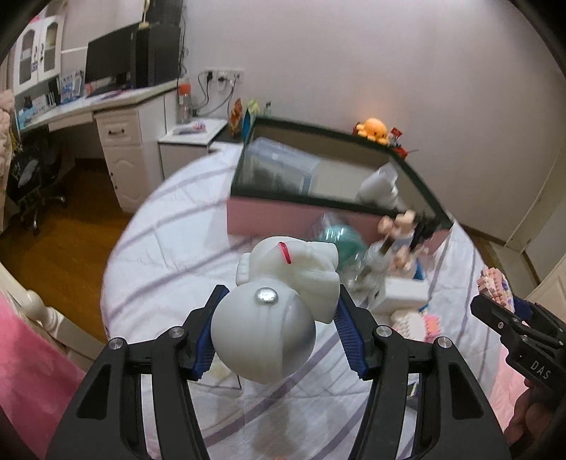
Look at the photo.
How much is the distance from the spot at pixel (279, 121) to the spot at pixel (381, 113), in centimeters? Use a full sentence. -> In the real scene, the spot at pixel (279, 121) and the spot at pixel (381, 113) are separated by 117.3 cm, point to point.
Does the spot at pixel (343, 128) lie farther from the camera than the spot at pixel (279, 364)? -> yes
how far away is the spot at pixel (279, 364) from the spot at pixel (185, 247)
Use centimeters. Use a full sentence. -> The distance separating the spot at pixel (185, 247) and the spot at pixel (279, 364) is roughly 16.2 cm.
